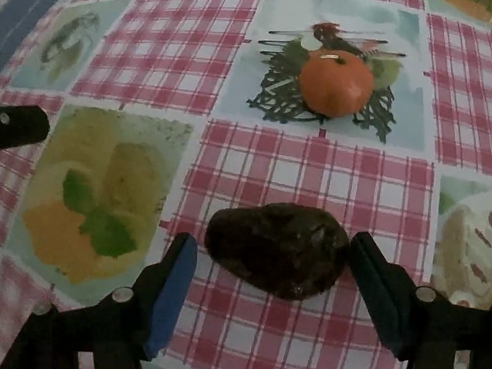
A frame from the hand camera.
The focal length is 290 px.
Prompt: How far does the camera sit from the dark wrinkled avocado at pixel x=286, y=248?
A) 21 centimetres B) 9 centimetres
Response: B)

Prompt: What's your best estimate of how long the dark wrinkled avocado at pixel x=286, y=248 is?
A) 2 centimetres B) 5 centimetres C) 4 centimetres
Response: B)

